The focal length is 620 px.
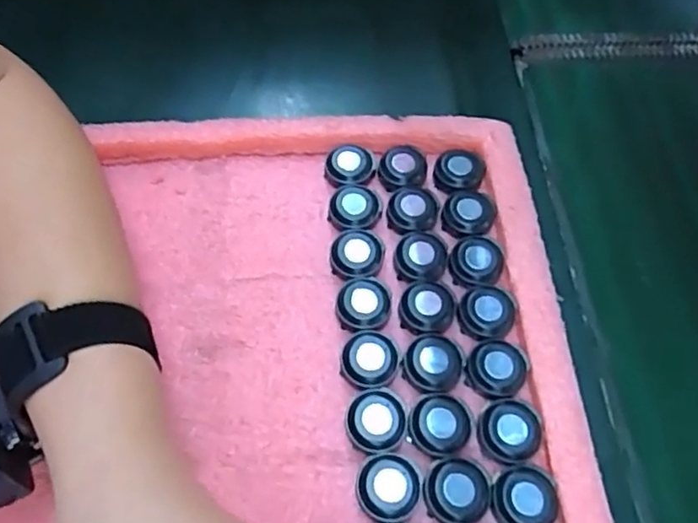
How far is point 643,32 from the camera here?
488 mm

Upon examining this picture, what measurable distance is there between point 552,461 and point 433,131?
0.196 metres

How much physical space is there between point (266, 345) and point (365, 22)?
29.8 cm

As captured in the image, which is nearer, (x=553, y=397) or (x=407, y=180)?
(x=553, y=397)

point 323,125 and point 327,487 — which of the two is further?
point 323,125

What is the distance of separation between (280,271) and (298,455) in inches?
3.92

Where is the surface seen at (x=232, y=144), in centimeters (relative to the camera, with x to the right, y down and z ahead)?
(-7.2, -7.3, 38.0)

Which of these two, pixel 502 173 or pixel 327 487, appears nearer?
pixel 327 487

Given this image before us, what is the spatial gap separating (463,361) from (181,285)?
158 mm

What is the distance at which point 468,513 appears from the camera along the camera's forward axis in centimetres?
29.0

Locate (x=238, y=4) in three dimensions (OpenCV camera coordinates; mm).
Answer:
(-90, -210, 493)

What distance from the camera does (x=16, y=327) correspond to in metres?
0.241

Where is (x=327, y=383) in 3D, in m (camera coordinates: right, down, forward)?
(-0.012, 0.062, 0.325)

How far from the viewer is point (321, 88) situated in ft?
1.689

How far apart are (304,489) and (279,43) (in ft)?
1.168

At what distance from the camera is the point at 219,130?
377 mm

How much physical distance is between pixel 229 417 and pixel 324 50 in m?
0.322

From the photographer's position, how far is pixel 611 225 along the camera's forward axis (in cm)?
40.8

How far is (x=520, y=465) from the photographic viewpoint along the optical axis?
30.3cm

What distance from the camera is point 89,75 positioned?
0.495 m

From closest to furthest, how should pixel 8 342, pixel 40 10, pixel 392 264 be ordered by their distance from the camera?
pixel 8 342 < pixel 392 264 < pixel 40 10

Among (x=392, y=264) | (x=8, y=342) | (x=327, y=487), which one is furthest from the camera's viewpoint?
(x=392, y=264)

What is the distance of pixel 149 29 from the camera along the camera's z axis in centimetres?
49.1
